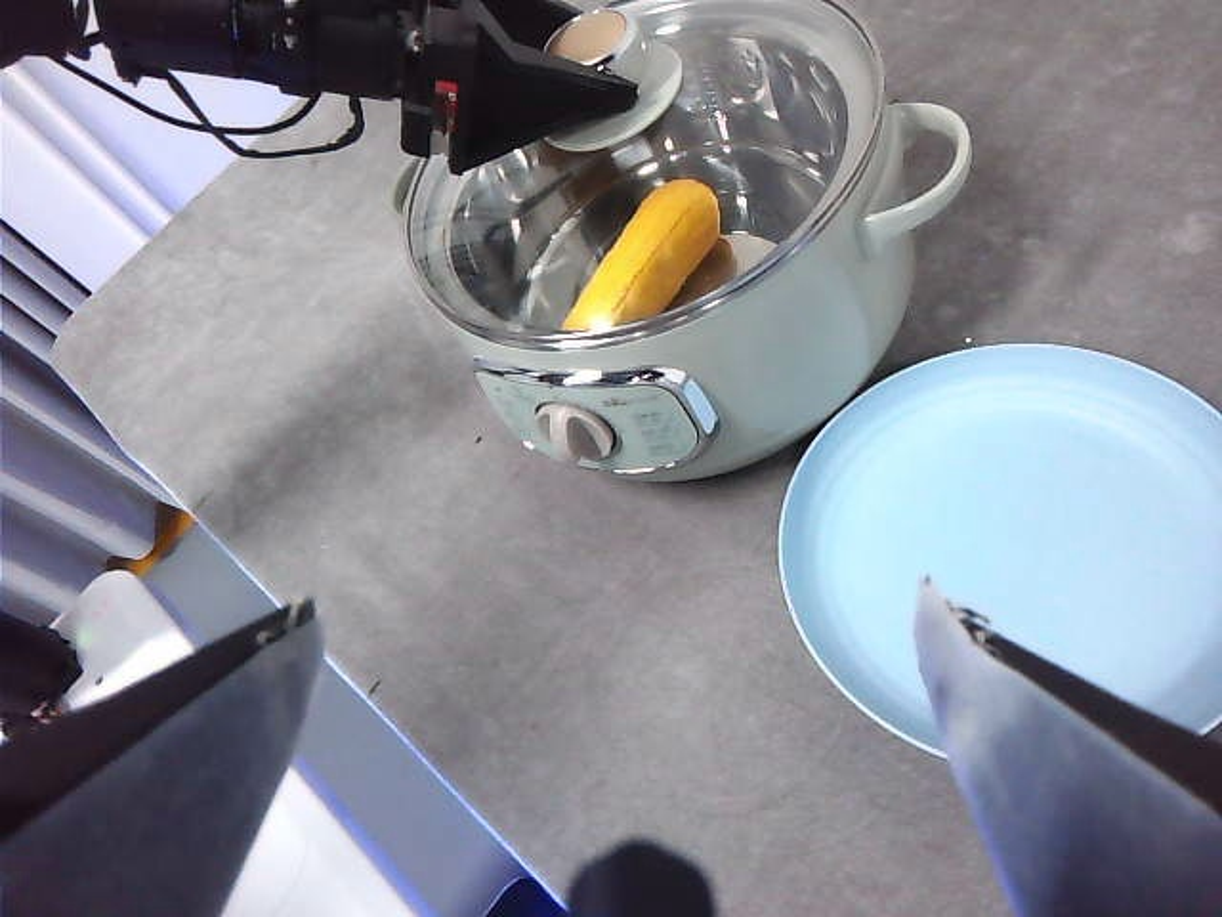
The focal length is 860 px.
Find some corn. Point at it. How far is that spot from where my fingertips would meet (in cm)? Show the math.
Where the fingertips would meet: pixel (625, 621), depth: about 13.4 cm
Corn: pixel (673, 230), depth: about 45.4 cm
Ahead = object depth - fingertip depth = 45.4 - 13.4 = 32.0 cm
Right of the fingertips: about 2.5 cm
Down from the fingertips: about -14.5 cm
Straight-line distance = sqrt(ahead^2 + right^2 + down^2) = sqrt(32.0^2 + 2.5^2 + (-14.5)^2) = 35.2 cm
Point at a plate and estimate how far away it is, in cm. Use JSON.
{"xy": [1041, 478], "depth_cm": 39.9}
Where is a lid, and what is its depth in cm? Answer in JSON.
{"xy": [774, 115], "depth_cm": 46.5}
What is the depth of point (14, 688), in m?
0.530
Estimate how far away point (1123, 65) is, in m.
0.520
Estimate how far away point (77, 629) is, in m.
0.585
